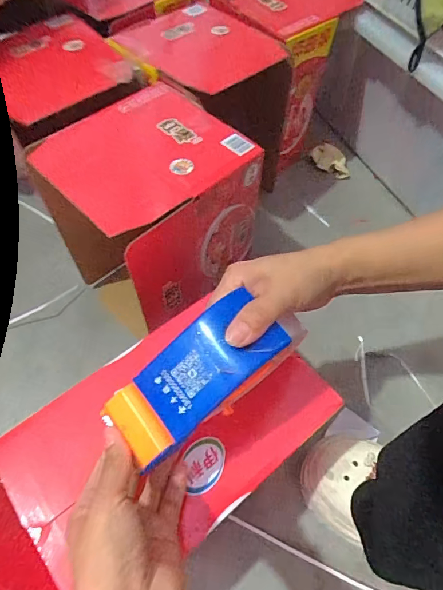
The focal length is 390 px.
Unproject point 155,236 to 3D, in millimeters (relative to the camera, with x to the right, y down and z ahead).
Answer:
(-69, -62, 407)

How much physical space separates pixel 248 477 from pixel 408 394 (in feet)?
1.166

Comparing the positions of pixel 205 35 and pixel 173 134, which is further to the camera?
pixel 205 35

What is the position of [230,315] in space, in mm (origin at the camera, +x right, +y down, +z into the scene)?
(7, 16, 296)

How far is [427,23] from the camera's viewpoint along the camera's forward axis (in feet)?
1.684

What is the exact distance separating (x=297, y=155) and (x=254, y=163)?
1.343ft

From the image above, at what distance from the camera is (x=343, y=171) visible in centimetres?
83.2

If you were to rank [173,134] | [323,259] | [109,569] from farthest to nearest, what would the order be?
[173,134] > [323,259] > [109,569]

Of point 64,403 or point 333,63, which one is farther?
point 333,63

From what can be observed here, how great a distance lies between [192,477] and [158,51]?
0.618 metres

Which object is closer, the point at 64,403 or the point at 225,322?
the point at 225,322

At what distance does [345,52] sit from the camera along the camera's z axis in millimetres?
635

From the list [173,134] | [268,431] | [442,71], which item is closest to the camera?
[268,431]

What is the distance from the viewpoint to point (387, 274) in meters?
0.330

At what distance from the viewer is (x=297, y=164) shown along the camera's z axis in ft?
2.680

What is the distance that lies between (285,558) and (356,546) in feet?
0.294

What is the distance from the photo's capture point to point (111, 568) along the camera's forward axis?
0.219m

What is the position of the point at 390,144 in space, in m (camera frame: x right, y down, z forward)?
(0.334, -0.298, 0.769)

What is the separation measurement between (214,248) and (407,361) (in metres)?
0.360

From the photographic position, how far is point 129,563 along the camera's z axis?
22.6cm

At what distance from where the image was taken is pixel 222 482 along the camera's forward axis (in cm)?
35.1

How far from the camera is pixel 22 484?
0.340m

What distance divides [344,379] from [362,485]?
171 mm
